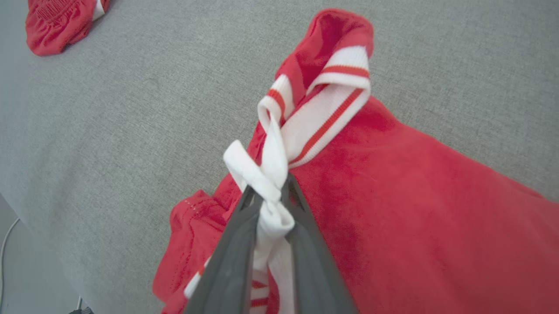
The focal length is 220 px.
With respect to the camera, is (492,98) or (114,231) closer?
(492,98)

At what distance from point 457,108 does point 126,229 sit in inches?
10.36

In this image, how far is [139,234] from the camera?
0.17 meters

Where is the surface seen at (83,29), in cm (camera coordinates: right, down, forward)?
(-23.9, -17.4, 24.7)

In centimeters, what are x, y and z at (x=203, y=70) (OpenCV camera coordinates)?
(-6.8, -9.0, 18.9)

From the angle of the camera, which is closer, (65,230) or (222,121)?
(222,121)

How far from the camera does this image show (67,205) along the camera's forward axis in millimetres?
201

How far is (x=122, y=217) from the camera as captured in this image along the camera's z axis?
0.18 meters

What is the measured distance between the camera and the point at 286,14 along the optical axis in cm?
19.1

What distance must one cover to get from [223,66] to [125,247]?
0.564 ft

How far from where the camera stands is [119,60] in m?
0.22

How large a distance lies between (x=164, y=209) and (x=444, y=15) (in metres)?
0.27

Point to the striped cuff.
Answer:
(340, 74)

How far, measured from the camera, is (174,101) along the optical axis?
0.615ft

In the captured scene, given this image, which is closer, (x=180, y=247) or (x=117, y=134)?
(x=180, y=247)

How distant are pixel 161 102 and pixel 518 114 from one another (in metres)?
0.27

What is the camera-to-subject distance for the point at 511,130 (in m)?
0.13

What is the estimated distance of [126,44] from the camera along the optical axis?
0.739 ft
